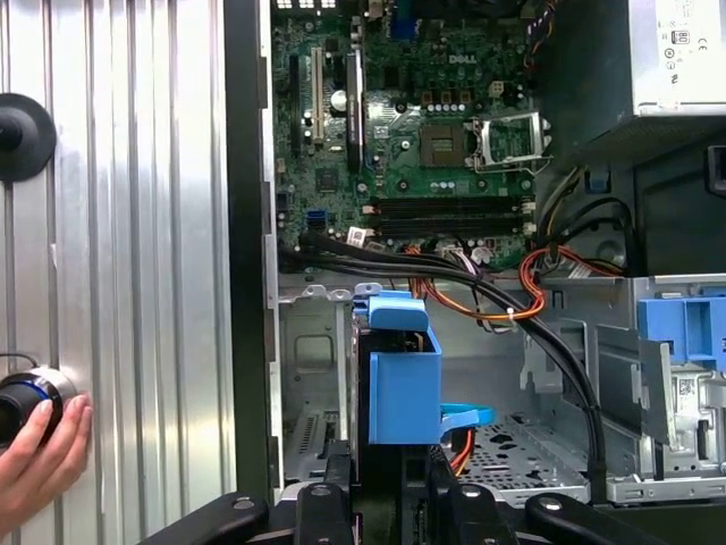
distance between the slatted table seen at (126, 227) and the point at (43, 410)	17.9 cm
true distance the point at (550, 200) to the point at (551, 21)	15.8 cm
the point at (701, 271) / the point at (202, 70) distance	48.2 cm
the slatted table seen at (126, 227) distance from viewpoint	43.2 cm
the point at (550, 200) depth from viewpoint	42.6 cm
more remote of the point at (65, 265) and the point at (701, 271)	The point at (65, 265)
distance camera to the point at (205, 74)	43.8 cm
